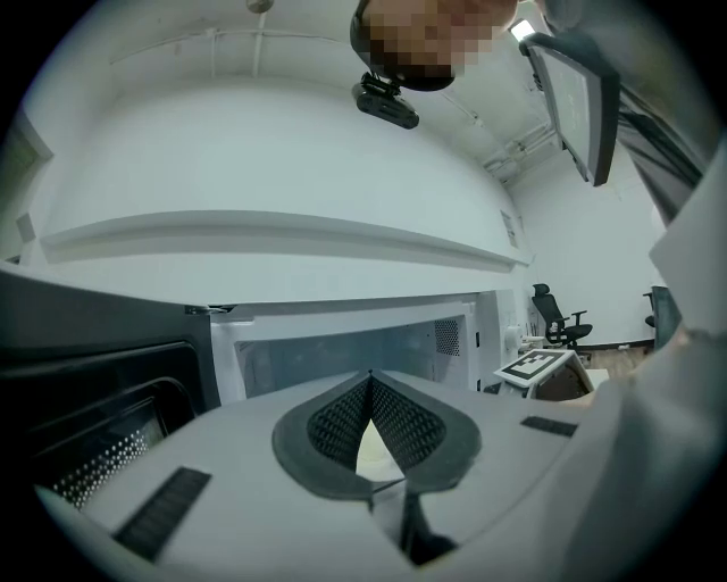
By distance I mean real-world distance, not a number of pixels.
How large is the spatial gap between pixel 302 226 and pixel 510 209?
300.3 centimetres

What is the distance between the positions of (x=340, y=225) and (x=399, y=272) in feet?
1.534

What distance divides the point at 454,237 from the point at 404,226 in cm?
48.8

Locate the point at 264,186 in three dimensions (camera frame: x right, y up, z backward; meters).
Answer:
(-0.473, 0.476, -0.665)

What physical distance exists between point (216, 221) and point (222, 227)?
5.1 cm

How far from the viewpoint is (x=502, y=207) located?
1.887 metres

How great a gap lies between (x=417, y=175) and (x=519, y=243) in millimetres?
2025

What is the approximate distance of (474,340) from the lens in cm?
23.7

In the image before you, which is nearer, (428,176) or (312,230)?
(312,230)

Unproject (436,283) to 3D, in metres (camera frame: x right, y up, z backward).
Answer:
(0.528, 0.037, -1.208)

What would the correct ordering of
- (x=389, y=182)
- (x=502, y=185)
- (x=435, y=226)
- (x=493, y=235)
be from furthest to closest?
(x=502, y=185), (x=493, y=235), (x=435, y=226), (x=389, y=182)

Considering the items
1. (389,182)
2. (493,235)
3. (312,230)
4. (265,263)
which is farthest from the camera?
(493,235)

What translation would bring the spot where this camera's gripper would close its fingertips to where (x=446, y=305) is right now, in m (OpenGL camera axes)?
(0.099, 0.032, -0.102)

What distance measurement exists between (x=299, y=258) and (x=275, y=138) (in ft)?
2.390

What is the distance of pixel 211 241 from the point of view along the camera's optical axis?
64.4 cm

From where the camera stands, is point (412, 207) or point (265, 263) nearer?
point (265, 263)

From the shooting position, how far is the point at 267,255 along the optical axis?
75.6cm

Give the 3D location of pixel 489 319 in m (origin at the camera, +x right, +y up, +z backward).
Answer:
(0.193, -0.049, -0.231)

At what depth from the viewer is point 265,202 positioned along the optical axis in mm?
661

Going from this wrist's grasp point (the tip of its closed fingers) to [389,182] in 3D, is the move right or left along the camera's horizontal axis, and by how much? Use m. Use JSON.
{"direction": "right", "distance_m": 0.145}

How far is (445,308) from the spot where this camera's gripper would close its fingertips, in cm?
14.3

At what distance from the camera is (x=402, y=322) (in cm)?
18.2

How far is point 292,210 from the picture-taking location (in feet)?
2.323

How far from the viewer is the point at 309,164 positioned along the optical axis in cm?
77.9

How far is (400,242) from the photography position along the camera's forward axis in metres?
1.117

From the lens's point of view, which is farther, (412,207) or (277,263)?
(412,207)

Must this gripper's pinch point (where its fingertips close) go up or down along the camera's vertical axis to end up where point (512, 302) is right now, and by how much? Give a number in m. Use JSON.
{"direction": "up", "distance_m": 0.029}
